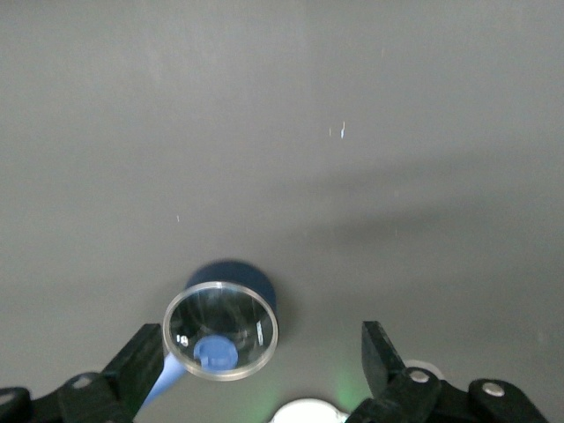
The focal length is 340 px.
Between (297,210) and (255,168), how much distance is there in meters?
0.092

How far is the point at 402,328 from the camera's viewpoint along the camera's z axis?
0.613 metres

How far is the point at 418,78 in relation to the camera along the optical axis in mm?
475

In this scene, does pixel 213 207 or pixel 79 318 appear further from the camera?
pixel 79 318

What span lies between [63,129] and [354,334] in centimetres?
57.4

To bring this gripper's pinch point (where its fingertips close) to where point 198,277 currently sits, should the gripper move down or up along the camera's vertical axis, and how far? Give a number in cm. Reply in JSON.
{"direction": "down", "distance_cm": 3.5}

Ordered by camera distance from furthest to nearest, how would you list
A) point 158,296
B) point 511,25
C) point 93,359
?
point 93,359 → point 158,296 → point 511,25

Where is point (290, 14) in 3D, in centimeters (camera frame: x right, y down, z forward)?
(0.7, -26.4, 44.6)

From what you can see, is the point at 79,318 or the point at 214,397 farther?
the point at 214,397

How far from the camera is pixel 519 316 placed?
610 millimetres

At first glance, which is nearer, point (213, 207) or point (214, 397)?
point (213, 207)

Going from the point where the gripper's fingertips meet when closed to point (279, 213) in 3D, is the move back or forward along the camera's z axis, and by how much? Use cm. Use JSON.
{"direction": "forward", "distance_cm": 37.3}

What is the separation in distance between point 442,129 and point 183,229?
0.423m

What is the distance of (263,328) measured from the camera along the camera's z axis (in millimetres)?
509

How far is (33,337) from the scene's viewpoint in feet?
1.995

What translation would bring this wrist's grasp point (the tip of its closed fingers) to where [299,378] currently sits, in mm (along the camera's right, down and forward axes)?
(38, 250, 485)

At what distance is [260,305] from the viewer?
0.515 metres

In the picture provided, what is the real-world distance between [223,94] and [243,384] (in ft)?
1.720

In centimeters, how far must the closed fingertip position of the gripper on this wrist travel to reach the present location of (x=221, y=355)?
34.0

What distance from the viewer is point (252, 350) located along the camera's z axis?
52.4 cm

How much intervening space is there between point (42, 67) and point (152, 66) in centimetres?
14.9

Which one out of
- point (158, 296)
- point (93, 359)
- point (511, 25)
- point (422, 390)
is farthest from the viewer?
point (93, 359)

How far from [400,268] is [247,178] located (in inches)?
11.64

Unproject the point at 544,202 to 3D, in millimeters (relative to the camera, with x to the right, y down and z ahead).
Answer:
(413, -21, 538)

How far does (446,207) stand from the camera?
1.767 ft

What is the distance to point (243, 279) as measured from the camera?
20.02 inches

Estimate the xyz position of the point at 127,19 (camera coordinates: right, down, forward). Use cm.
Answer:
(-20.7, -25.7, 44.5)
